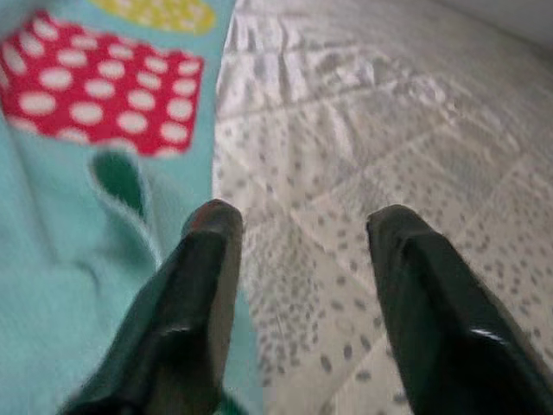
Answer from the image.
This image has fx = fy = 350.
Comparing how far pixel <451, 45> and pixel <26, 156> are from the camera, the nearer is pixel <26, 156>.
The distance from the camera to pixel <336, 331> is 0.193 m.
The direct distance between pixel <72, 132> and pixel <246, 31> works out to 0.298 m.
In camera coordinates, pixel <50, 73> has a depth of 0.240 m.
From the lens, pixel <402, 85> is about 0.509 m away.
